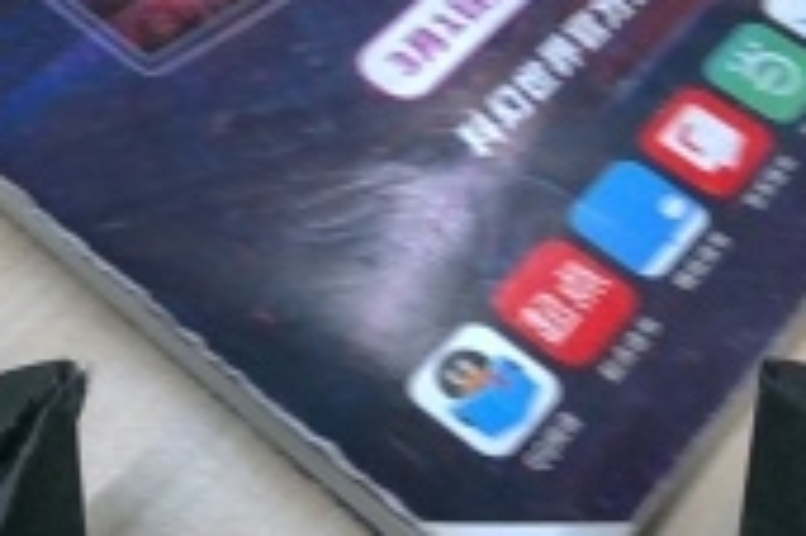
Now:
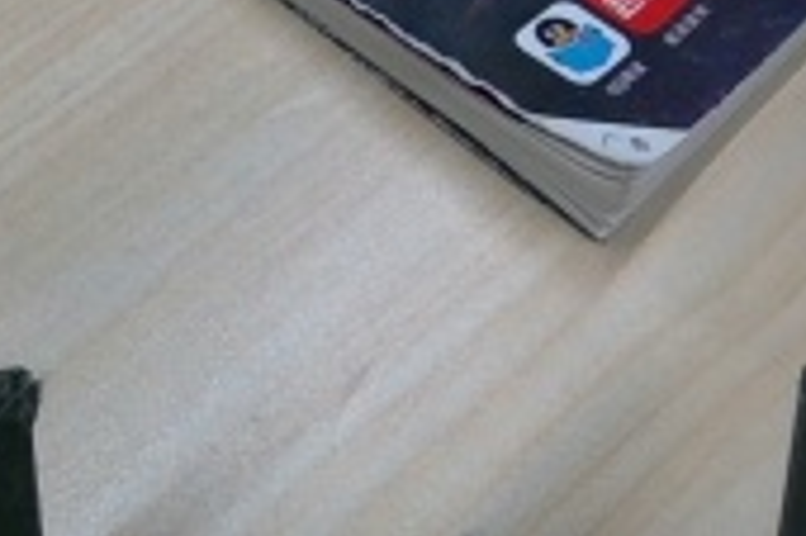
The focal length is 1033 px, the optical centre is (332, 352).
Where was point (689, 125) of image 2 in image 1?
[632, 511]
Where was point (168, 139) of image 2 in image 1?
out of view
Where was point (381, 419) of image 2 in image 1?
out of view
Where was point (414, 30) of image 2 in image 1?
[280, 392]
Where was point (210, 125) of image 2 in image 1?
hidden
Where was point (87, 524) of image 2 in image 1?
out of view
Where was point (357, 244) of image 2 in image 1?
out of view
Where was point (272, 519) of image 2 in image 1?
out of view
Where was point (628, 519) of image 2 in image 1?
out of view
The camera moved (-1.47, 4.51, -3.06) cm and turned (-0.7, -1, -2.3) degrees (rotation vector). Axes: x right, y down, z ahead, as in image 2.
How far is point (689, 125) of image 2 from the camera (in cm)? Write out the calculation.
Match in image 1: (632, 511)
Lens distortion: small
Corrected for the turn = (632, 511) rotated by (0.7, 1, 2.3) degrees = (645, 511)
Parallax in y = 511 - 125 = 386 px
Pixels from centre = 511 - 352 = 159 px
Depth = (focal length * move down - pixels from centre * move ahead) / parallax = (1033 * 4.51 - 159 * (-3.06)) / 386 = (4658.83 - (-486.54)) / 386 = 5145.37 / 386 = 13.3 cm
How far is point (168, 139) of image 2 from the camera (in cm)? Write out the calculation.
Match in image 1: out of view, so can't triangulate
Depth: about 14.2 cm
